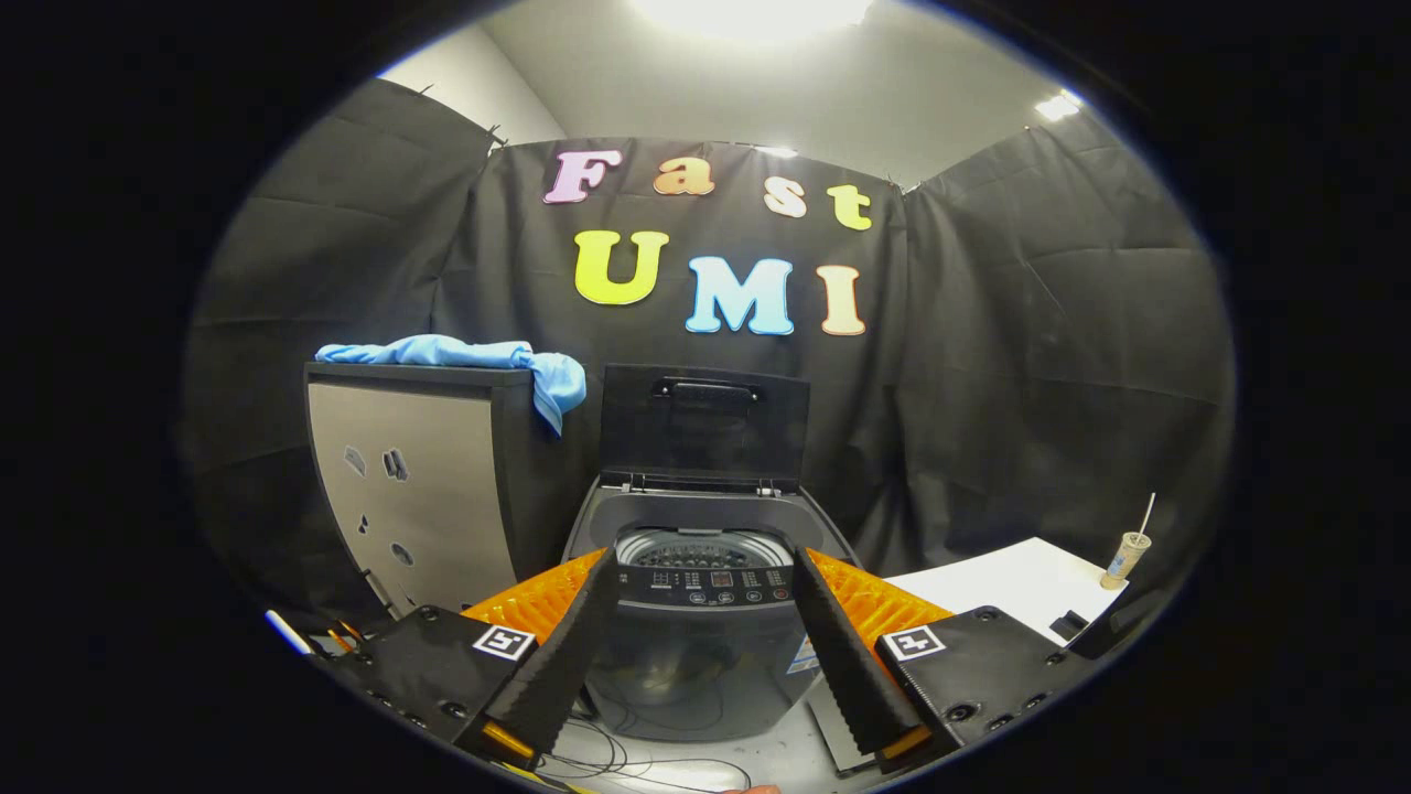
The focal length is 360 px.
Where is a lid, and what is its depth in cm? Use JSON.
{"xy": [702, 426], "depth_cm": 60.4}
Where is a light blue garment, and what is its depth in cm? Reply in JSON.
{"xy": [428, 349], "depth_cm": 31.5}
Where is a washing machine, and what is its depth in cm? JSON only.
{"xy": [702, 514], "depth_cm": 58.9}
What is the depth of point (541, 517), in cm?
41.3
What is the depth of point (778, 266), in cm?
113.7
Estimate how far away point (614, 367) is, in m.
0.574
